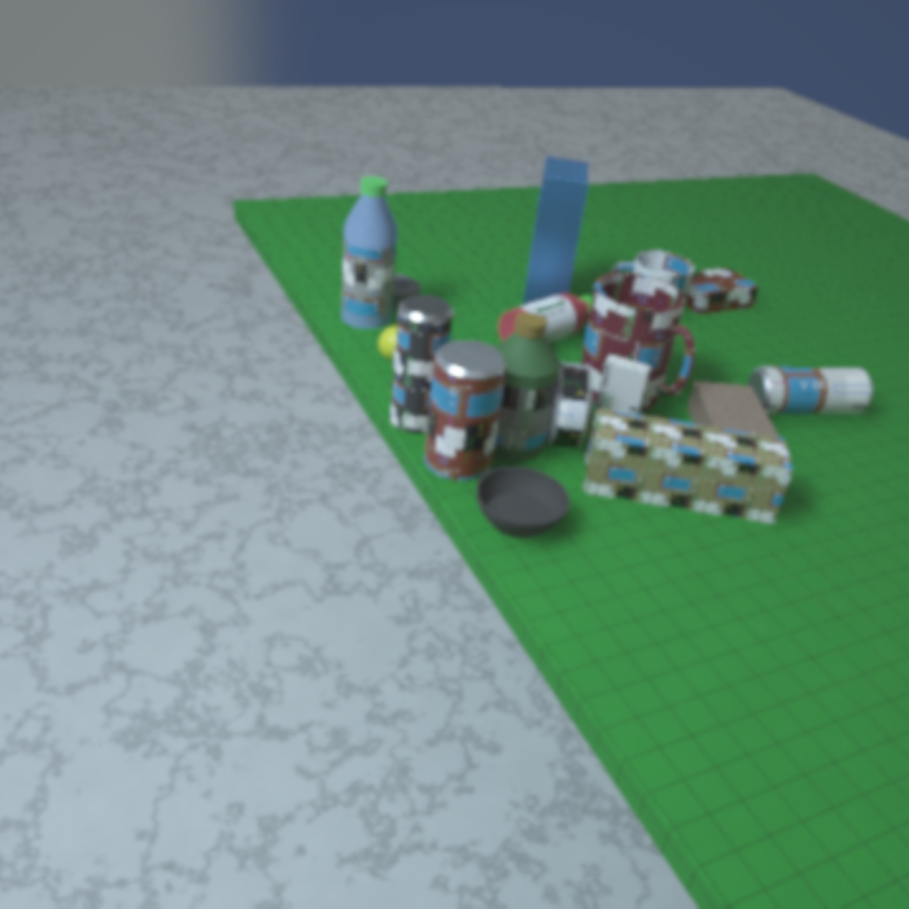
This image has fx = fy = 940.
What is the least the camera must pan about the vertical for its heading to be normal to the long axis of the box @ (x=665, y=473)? 8°
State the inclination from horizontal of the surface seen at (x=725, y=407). 1°
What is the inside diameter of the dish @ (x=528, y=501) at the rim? 8.2cm
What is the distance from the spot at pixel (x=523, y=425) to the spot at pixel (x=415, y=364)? 12.1cm
